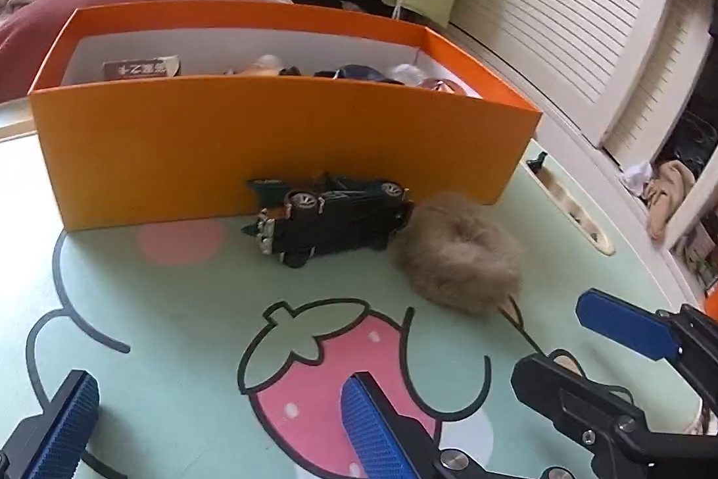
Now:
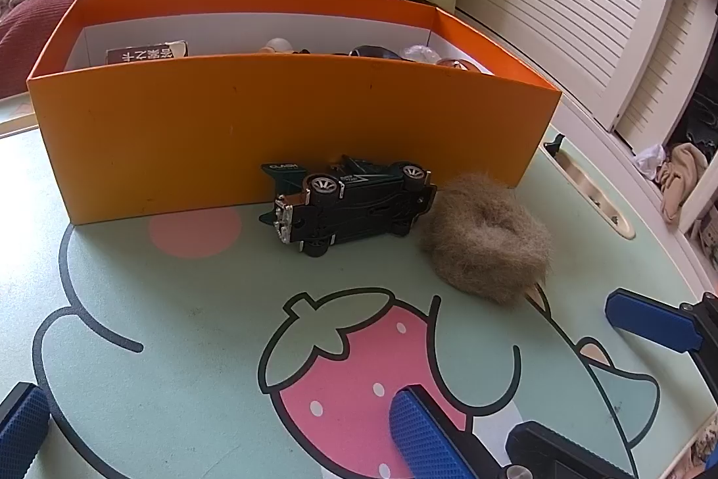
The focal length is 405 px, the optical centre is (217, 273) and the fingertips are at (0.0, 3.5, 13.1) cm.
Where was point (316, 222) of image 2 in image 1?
[296, 236]
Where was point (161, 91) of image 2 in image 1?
[154, 108]
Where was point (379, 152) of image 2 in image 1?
[360, 169]
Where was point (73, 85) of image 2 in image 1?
[72, 100]
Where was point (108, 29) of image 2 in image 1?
[105, 41]
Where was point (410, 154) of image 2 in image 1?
[390, 172]
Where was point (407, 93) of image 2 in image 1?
[389, 114]
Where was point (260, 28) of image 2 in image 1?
[251, 44]
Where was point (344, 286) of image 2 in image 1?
[322, 296]
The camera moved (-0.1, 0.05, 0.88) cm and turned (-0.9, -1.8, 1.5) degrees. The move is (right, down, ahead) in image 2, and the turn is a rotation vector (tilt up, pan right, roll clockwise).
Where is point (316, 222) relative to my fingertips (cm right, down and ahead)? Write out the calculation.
Match in image 1: (296, 236)
Lens distortion: small
Without the rotation = (296, 236) rotated by (0.9, 1.8, -1.5) degrees = (308, 227)
Shift in x = 308 - 316 = -8 px, too small to triangulate
Estimated depth: about 13.9 cm
Right of the camera = (x - centre x) * depth / focal length = (316 - 217) * 13.9 / 405 = 3.4 cm
Down from the camera = (y - centre y) * depth / focal length = (222 - 273) * 13.9 / 405 = -1.8 cm
From the fingertips = (right, down, depth) - fingertips = (3.4, -1.8, 13.9) - (0.0, 3.5, 13.1) = (3.4, -5.3, 0.8) cm
Between the fingers? no
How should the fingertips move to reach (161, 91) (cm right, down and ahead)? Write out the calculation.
Match in image 1: (154, 108)
Lens distortion: too large to triangulate
Estimated depth: about 11.9 cm
Right of the camera: about -1.8 cm
Down from the camera: about -5.8 cm
From the fingertips = (right, down, depth) - fingertips = (-1.8, -5.8, 11.9) - (0.0, 3.5, 13.1) = (-1.8, -9.3, -1.2) cm
Between the fingers? no
